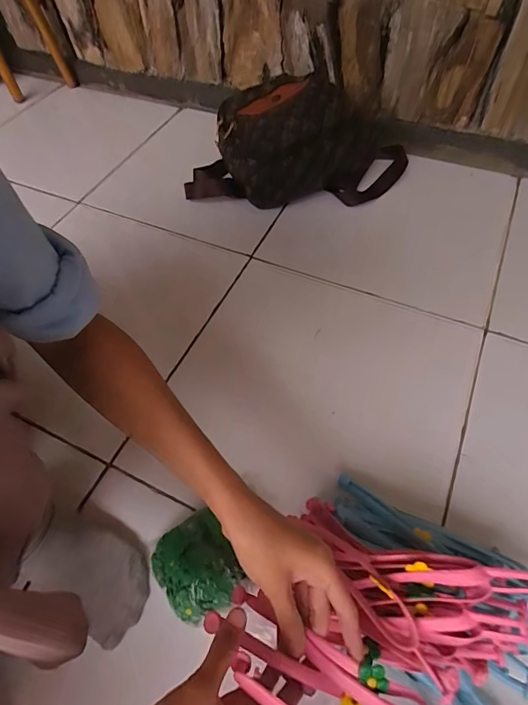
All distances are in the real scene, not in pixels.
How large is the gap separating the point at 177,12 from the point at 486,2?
0.59 meters

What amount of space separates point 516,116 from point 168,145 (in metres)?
0.83

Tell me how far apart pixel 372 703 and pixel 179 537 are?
0.781ft

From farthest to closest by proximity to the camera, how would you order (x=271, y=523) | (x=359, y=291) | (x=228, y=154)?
(x=228, y=154), (x=359, y=291), (x=271, y=523)

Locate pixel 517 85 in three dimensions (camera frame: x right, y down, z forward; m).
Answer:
(0.433, -0.456, 0.639)

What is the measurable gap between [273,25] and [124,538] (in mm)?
899

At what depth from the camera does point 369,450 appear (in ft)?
1.73

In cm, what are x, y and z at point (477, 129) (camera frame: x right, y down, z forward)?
(40.6, -42.4, 71.8)

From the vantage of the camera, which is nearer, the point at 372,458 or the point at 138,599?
the point at 138,599

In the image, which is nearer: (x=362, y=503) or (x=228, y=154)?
(x=362, y=503)

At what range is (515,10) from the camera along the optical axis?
56.7 centimetres

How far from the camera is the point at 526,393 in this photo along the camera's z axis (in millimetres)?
534

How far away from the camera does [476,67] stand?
0.64 m

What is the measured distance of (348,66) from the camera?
29.06 inches

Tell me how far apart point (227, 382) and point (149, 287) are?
0.43 m

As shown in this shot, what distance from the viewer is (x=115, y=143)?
44.08 inches

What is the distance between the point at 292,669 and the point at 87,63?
123.1cm

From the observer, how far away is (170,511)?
0.50 m

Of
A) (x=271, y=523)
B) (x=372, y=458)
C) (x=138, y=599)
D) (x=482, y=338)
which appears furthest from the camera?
(x=482, y=338)

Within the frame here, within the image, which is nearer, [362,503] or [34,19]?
[362,503]

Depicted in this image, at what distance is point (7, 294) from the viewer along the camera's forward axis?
25.9cm

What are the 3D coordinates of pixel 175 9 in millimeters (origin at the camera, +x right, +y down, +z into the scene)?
(-181, -706, 788)

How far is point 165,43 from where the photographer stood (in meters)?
0.85
